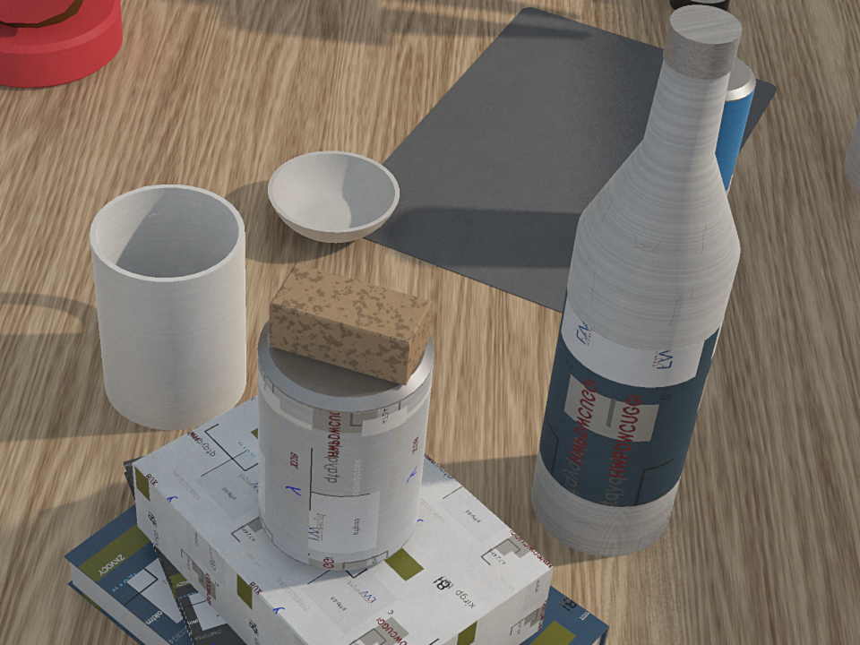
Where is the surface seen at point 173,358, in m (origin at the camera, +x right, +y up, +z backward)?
(-0.136, -0.019, -0.828)

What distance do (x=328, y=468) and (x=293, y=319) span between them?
0.07 metres

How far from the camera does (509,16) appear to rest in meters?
1.21

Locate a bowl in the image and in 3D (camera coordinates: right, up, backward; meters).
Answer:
[333, 195], at (-0.063, 0.083, -1.021)

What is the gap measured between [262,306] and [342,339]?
0.32 metres

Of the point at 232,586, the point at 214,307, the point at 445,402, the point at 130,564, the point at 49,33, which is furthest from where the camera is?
the point at 49,33

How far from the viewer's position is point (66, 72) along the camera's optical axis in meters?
1.09

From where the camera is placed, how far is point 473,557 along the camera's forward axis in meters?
0.71

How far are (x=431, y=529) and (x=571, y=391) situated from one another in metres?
0.10

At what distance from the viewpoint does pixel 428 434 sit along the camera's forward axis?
87.7 centimetres

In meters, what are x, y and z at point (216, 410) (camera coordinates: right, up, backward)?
(-0.119, -0.049, -0.868)

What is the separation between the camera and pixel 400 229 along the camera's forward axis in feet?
3.30

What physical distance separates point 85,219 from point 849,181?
519 mm

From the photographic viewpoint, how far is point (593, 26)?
3.957 ft

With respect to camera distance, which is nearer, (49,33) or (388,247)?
(388,247)

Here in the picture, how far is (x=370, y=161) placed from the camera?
1015mm

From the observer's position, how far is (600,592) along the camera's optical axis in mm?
803

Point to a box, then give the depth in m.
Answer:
(302, 604), 0.686 m

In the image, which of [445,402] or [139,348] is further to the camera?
[445,402]
